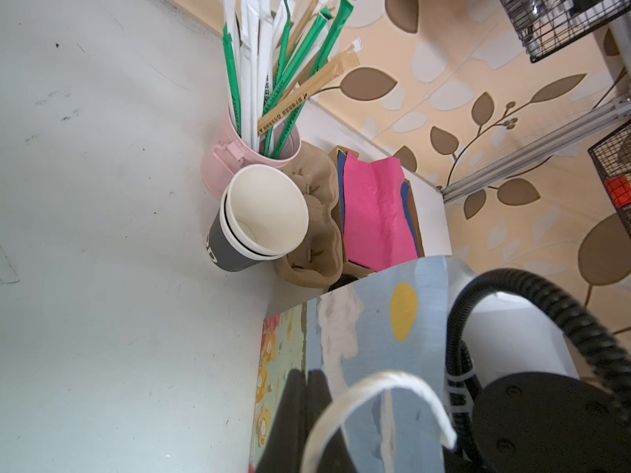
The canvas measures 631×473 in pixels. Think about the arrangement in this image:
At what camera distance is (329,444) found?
0.063 meters

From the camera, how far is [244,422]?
0.296 meters

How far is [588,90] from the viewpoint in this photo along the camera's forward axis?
55.2 centimetres

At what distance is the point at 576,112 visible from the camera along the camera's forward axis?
593 millimetres

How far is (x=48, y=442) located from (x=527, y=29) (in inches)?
24.80

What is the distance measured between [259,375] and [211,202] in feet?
0.711

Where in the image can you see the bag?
(377, 327)

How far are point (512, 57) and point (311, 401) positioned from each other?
26.39 inches

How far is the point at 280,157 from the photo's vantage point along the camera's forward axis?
35.7 cm

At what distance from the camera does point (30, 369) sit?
8.40 inches

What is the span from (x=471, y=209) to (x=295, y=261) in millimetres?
634

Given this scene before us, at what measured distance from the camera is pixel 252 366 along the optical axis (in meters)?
0.320

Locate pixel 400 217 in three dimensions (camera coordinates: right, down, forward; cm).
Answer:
(16.4, -3.5, 52.1)

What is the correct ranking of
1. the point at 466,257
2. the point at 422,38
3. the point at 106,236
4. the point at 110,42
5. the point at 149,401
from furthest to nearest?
the point at 466,257 > the point at 422,38 > the point at 110,42 > the point at 106,236 > the point at 149,401

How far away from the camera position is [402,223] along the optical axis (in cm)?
52.2

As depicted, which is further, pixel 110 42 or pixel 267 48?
pixel 110 42

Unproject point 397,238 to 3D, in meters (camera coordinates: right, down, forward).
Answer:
(0.147, 0.003, 0.483)

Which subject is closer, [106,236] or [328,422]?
[328,422]
